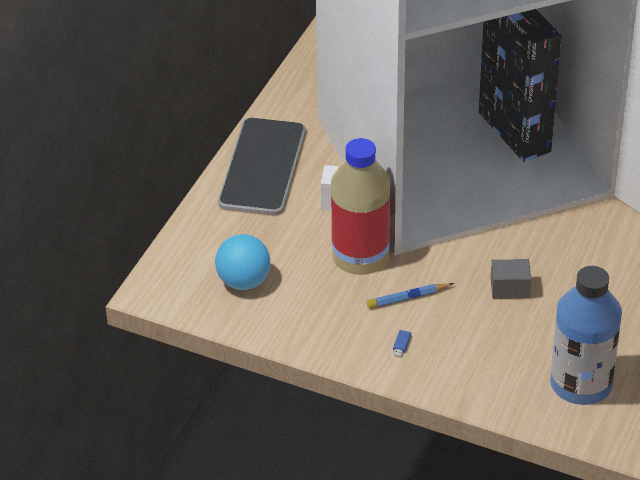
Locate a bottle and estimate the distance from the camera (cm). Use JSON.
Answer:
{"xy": [360, 211], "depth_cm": 205.4}

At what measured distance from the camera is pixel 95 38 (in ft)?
7.934

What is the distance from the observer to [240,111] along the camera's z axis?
2.925 m

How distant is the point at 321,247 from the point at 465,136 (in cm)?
22.9

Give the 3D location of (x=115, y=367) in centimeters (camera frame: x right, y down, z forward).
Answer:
(-27.5, 17.1, 275.9)

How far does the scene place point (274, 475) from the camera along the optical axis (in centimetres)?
300.5

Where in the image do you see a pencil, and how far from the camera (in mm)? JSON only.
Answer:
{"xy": [405, 295], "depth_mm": 2082}

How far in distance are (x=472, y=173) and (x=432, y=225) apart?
0.093 metres

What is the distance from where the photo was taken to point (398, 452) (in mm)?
3033

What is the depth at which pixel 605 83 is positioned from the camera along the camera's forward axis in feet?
6.985

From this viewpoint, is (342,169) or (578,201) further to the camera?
(578,201)

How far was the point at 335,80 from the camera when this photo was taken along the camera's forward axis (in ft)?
7.169

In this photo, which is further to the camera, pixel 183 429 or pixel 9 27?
pixel 183 429

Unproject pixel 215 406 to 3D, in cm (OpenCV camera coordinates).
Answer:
(-15.8, 25.2, 310.3)

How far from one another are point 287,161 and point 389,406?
0.352 meters

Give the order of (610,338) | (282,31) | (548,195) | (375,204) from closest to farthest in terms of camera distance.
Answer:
(610,338) → (375,204) → (548,195) → (282,31)

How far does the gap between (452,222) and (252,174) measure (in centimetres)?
22.6

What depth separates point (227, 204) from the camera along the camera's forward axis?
7.164ft

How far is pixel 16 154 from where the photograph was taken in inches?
91.04
